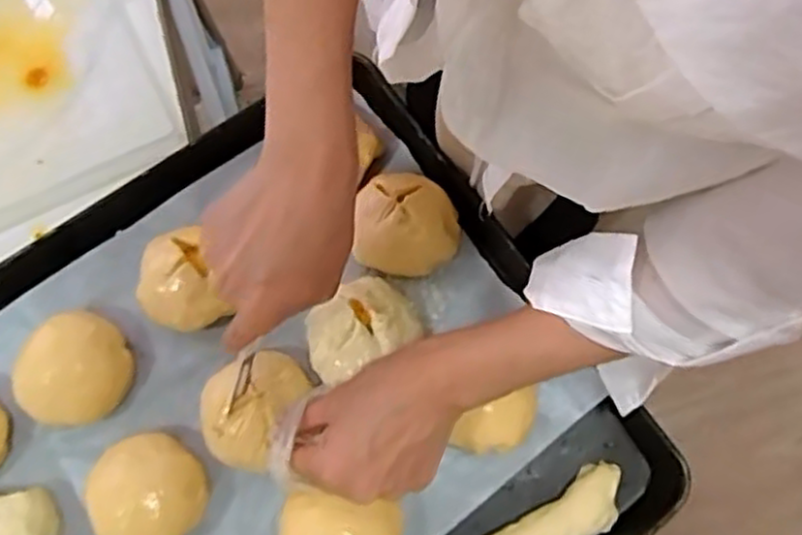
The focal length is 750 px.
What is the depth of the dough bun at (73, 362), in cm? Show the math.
Endpoints: (11, 369), (135, 368)
Real size ≈ 8.2 cm
Apparent size = √((135 − 11)² + (369 − 368)²) = 124 px
Distance from the camera = focal length × real size ÷ apparent size = 750 × 8.2 ÷ 124 = 49.6 cm
